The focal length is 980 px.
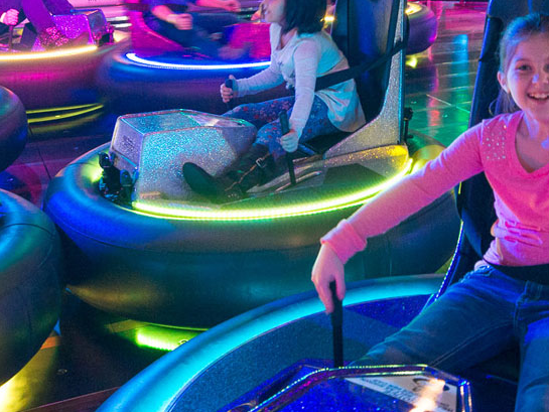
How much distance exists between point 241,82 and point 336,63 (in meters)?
0.44

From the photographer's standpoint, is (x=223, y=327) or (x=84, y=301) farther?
(x=84, y=301)

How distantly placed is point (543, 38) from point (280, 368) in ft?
2.33

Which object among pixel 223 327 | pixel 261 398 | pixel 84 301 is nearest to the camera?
pixel 261 398

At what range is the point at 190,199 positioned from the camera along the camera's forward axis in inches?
107

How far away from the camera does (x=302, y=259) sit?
253cm

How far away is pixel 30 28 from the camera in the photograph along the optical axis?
519cm

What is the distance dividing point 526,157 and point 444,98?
3947mm

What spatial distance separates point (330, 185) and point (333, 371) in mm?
1649

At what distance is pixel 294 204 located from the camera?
267 cm

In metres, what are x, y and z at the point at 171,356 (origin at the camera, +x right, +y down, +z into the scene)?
(-0.19, 0.27, 1.78)

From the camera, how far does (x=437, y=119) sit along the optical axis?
4.93 meters

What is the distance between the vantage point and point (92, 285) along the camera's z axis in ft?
8.62

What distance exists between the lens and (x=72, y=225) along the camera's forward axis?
267 cm

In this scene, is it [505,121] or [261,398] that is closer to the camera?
[261,398]

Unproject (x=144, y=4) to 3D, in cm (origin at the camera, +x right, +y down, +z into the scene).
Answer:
(-67, -103, 496)

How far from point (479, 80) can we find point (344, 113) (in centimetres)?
124

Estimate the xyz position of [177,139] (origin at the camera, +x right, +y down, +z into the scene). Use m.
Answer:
(-0.27, -0.19, 2.72)

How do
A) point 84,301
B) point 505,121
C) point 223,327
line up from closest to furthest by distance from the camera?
point 505,121
point 223,327
point 84,301

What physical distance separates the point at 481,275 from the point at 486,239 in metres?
0.17

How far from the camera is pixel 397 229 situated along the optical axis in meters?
2.61

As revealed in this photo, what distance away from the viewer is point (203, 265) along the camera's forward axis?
2468 millimetres
